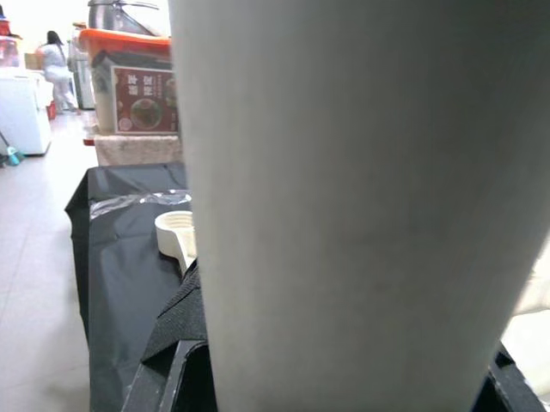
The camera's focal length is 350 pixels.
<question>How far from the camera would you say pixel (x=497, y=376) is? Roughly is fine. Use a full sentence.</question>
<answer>Pixel (x=497, y=376) is at a depth of 6 cm.</answer>
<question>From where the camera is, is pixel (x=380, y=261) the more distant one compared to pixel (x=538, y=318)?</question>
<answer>No</answer>
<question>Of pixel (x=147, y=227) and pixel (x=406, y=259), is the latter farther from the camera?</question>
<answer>No</answer>
